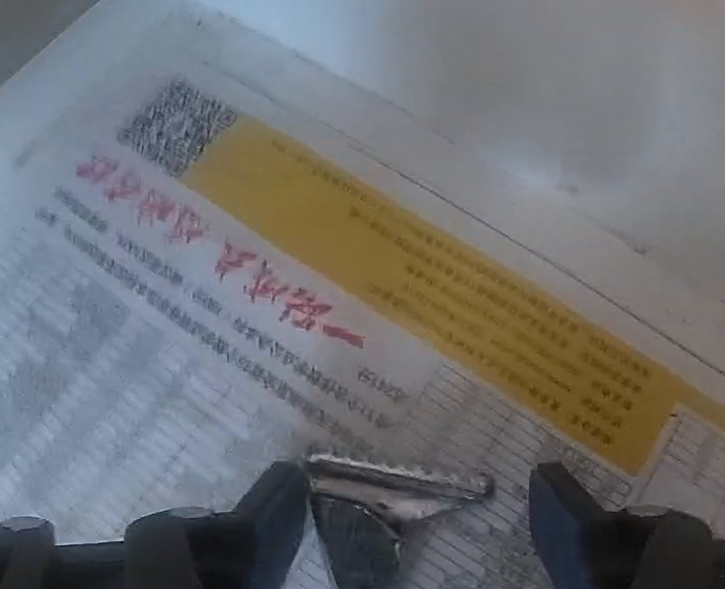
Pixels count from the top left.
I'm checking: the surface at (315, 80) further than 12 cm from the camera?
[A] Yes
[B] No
A
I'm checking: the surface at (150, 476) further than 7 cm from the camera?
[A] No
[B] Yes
B
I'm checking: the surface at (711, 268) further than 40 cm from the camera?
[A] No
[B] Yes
A
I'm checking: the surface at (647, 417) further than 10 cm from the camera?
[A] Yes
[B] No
A
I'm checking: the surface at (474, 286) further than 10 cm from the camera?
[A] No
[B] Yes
B
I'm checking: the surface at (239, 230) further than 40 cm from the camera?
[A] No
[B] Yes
A
